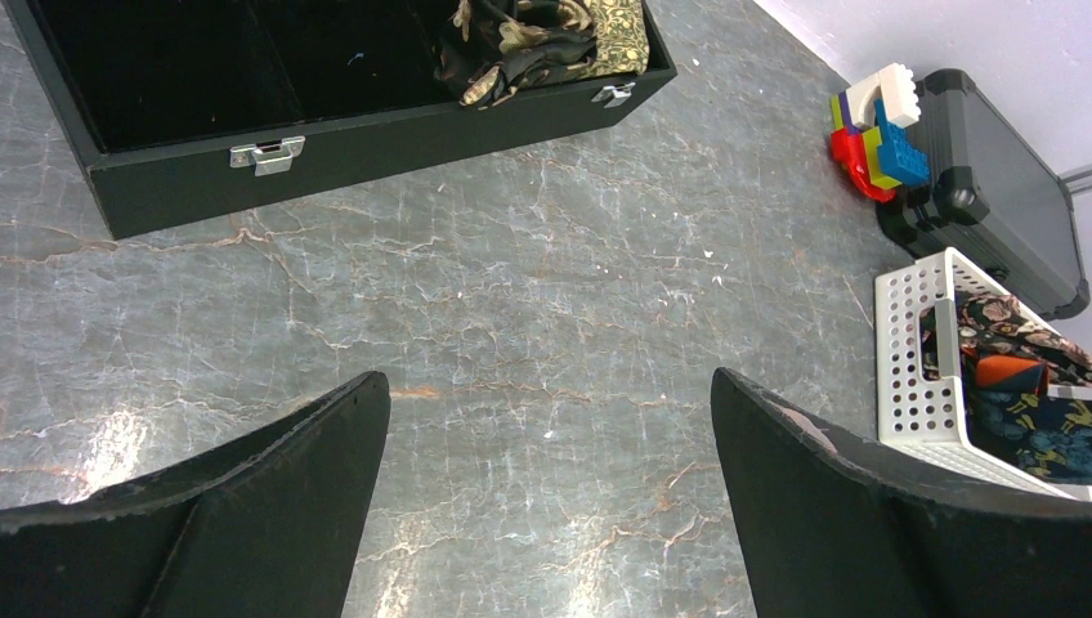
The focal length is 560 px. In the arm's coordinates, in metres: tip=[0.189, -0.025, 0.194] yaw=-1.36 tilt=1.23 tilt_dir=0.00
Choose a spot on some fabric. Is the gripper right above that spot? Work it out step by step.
Fabric: pixel (517, 44)
Where the gripper would land: (371, 430)
Gap right in the image ≈ 0.031 m
Gap up in the image ≈ 0.191 m
Image right, in the arm's axes = (cos(yaw), sin(yaw)) = (cos(-1.36), sin(-1.36)) = (0.209, -0.978)
Image up, in the arm's axes = (-sin(yaw), cos(yaw)) = (0.978, 0.209)
Move = gap right × image right + gap up × image up = 0.031 × (0.209, -0.978) + 0.191 × (0.978, 0.209) = (0.193, 0.010) m
Target = tip + move = (0.189, -0.025) + (0.193, 0.010) = (0.382, -0.015) m
Distance to move = √(0.193² + 0.010²) = 0.193 m
Lined up (within 0.02 m)? 0.193 ≥ 0.02, so no
